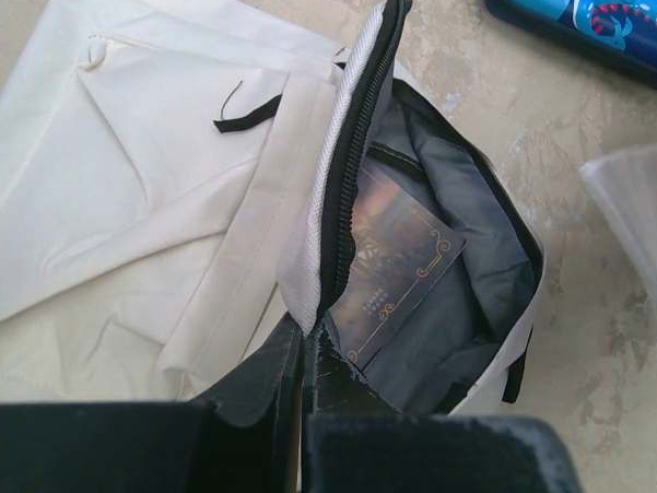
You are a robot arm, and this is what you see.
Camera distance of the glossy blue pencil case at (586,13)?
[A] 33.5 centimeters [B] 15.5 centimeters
[A] 33.5 centimeters
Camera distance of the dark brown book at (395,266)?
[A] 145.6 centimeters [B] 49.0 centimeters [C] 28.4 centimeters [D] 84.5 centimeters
[C] 28.4 centimeters
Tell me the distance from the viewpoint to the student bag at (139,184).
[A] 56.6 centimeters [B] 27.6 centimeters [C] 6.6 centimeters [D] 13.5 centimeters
[B] 27.6 centimeters
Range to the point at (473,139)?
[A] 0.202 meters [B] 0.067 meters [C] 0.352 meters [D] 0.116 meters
[C] 0.352 meters
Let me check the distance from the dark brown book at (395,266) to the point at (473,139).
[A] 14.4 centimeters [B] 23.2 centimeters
[A] 14.4 centimeters
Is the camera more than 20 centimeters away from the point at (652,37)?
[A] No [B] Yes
[B] Yes
